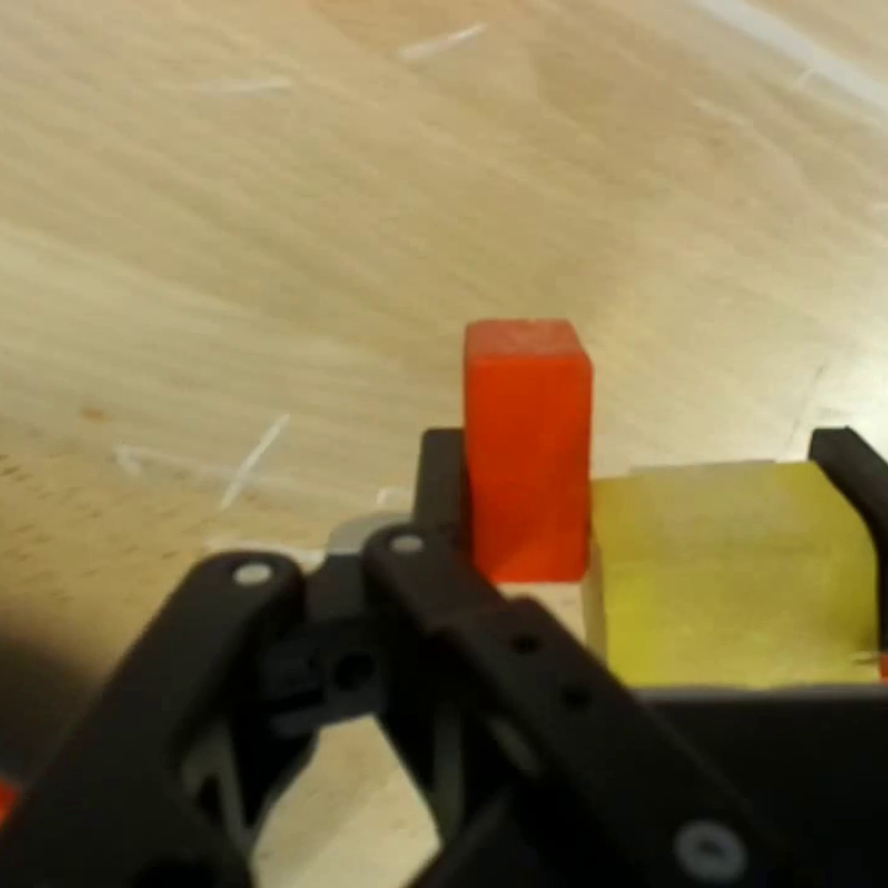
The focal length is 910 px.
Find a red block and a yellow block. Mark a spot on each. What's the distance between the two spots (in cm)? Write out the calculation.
Red block: pixel (529, 456), depth ≈ 14.9 cm
Yellow block: pixel (743, 574), depth ≈ 13.7 cm
Difference across the image ≈ 3.7 cm
Depth difference = 14.9 - 13.7 = 1.2 cm
Total distance = √(difference across the image² + depth difference²) = √(3.7² + 1.2²) = 3.9 cm
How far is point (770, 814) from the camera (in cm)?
7.9
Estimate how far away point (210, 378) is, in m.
0.217
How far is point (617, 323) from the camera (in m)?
0.219
